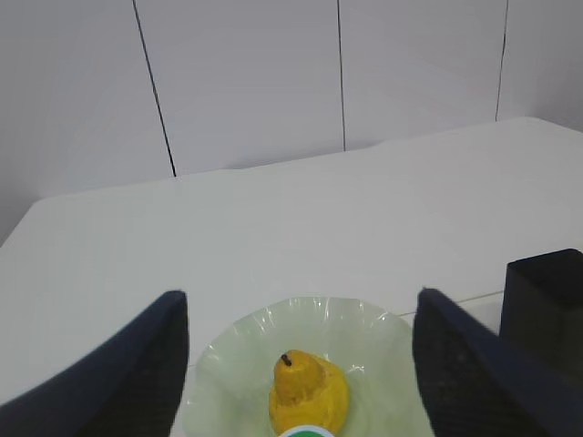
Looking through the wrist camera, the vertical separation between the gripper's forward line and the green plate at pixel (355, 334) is 8 in down.
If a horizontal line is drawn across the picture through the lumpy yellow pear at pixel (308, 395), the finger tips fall above it.
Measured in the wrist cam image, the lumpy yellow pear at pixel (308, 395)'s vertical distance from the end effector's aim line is 8 in down.
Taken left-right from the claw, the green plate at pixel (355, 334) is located 2 in right.
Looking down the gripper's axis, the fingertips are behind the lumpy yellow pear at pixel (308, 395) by 7 in.
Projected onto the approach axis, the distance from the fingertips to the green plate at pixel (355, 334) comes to 11 in.
